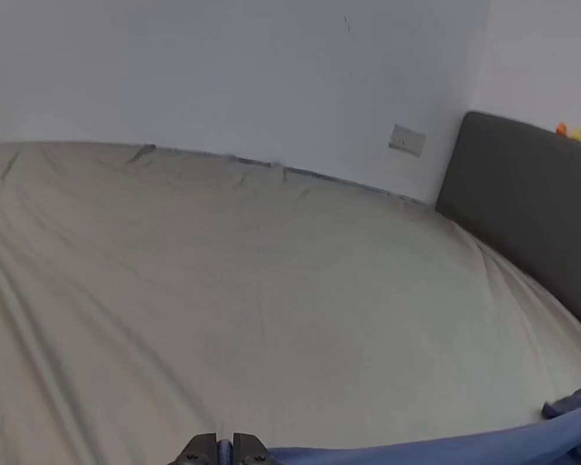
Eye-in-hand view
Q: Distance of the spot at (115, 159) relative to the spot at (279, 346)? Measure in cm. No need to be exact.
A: About 87 centimeters
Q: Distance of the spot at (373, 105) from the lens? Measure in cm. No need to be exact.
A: About 133 centimeters
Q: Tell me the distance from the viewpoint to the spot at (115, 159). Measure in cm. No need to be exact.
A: About 95 centimeters
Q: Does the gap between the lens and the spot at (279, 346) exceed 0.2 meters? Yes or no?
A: Yes
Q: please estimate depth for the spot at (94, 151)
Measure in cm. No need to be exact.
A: About 100 centimeters
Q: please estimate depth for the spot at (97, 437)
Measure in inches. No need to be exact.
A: About 8 inches
